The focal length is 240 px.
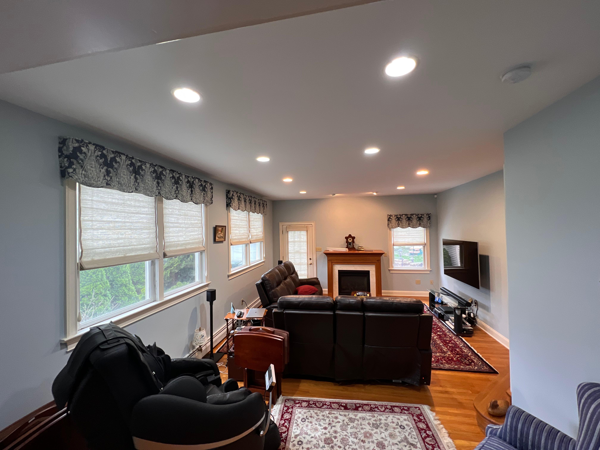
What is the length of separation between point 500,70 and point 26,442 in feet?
10.0

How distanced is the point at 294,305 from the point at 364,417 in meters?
1.13

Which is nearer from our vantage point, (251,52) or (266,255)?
(251,52)

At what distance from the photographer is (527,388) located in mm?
1763

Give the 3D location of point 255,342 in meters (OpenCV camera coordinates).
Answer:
(-0.40, 1.06, 2.19)

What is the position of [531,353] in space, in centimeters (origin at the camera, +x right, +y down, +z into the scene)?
(164, 91, 172)

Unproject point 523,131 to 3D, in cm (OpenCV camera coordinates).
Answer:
(162, -68, 176)

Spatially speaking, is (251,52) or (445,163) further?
(445,163)

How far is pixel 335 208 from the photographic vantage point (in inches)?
241

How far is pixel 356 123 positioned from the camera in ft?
5.67

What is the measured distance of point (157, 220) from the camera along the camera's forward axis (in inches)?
98.6

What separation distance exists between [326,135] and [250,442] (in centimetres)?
205

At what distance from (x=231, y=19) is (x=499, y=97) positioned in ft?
5.19

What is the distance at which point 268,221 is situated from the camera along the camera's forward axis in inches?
240

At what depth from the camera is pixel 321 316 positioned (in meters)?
2.50

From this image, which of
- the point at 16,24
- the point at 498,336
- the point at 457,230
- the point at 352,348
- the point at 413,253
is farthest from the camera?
the point at 413,253

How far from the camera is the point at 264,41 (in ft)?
3.10

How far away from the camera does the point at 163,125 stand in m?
1.72

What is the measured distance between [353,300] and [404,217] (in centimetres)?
380

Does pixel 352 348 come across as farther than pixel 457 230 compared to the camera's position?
No

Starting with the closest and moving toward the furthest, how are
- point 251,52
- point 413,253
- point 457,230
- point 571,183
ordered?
point 251,52 < point 571,183 < point 457,230 < point 413,253

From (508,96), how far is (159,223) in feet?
9.77

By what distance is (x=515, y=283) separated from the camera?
6.11ft
